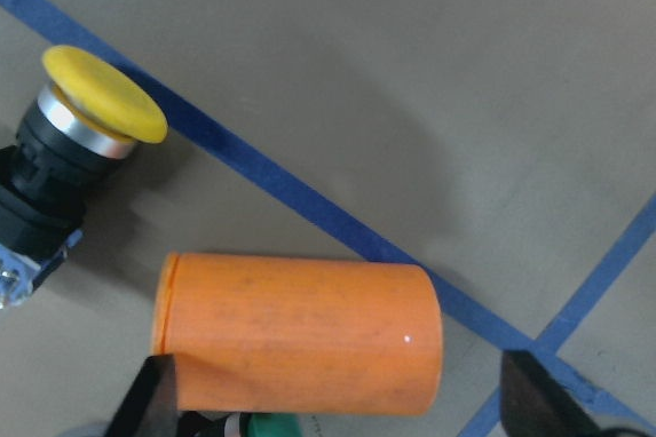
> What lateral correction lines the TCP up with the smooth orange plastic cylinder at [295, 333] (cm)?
It's 1.1 centimeters to the left.
